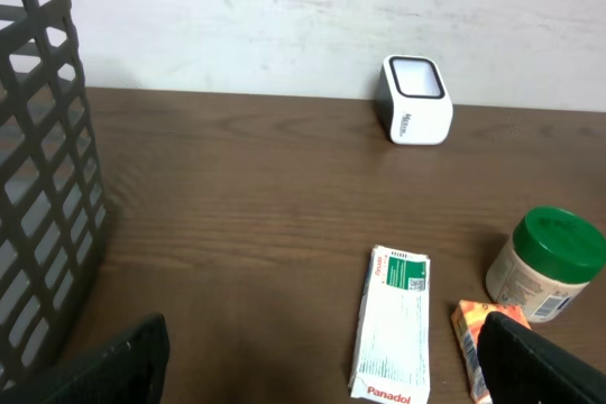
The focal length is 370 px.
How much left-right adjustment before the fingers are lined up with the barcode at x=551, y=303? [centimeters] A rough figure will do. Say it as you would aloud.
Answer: nineteen centimetres right
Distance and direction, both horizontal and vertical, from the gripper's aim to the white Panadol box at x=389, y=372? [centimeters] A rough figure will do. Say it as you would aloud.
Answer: five centimetres right, then fourteen centimetres down
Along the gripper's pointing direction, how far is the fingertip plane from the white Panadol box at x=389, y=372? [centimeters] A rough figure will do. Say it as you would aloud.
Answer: ten centimetres
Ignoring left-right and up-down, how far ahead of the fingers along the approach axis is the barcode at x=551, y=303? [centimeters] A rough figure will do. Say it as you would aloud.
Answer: sixteen centimetres
